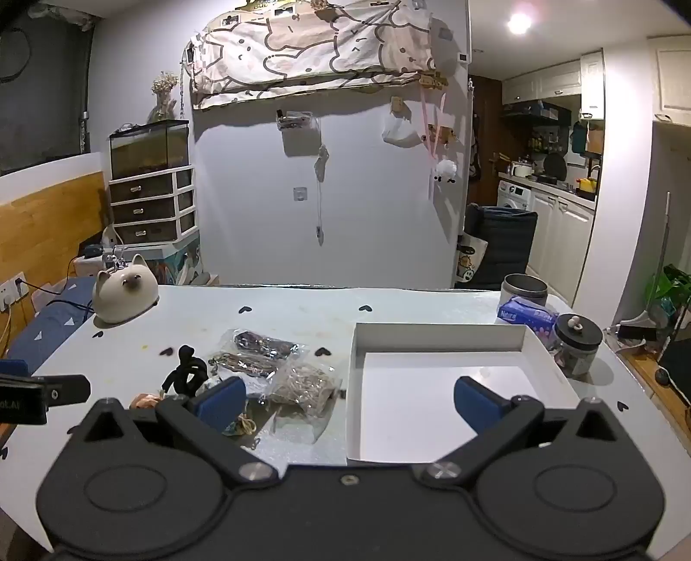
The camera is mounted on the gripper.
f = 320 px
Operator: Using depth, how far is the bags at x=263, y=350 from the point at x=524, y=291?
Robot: 520 millimeters.
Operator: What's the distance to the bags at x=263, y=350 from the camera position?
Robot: 496 millimeters.
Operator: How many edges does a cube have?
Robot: Twelve
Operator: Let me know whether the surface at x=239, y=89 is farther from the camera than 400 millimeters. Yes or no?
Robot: Yes.
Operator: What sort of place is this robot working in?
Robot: A home, with a kitchen behind
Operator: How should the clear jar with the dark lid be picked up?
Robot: Grip its sides firmly and keep it upright
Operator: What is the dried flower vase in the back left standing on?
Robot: The glass tank on the drawers
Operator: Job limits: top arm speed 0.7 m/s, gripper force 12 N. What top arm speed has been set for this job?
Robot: The top arm speed is set to 0.7 m/s.
